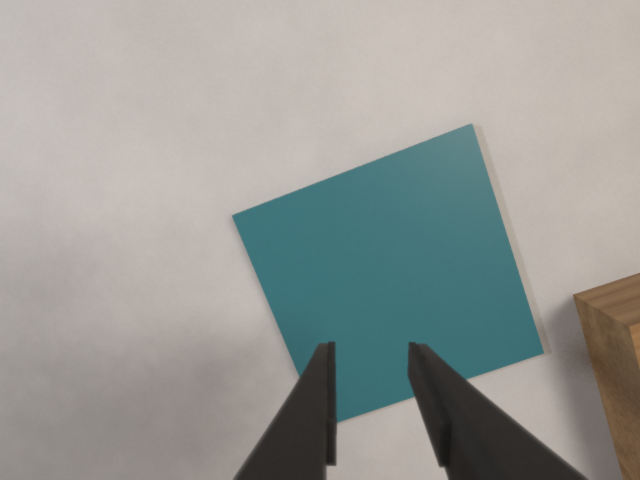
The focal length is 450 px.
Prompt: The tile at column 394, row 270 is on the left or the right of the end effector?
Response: right

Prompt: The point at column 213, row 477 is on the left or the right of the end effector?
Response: left

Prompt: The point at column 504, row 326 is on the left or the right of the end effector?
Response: right

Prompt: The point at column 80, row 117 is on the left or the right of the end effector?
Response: left

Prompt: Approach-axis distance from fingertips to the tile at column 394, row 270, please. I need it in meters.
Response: 0.073

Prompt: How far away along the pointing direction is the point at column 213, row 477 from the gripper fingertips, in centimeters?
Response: 7.7

